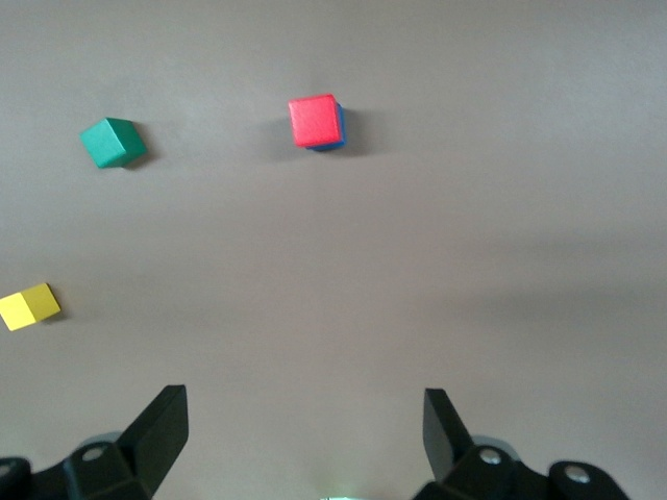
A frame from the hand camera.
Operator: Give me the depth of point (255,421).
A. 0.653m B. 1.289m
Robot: A.
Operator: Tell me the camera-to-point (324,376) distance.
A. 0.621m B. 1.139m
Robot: A.
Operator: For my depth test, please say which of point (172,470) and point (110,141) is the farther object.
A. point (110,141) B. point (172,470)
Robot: B.
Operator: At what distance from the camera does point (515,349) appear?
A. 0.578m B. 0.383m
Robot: A.
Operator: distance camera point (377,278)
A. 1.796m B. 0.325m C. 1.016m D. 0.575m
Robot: D.
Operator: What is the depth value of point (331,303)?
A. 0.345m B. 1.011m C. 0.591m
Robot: C.
